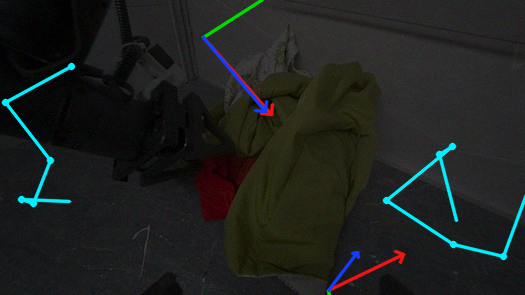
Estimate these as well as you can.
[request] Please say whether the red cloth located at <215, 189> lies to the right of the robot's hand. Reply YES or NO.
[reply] NO
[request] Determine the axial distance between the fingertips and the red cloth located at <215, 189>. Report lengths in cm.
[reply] 18.3 centimeters
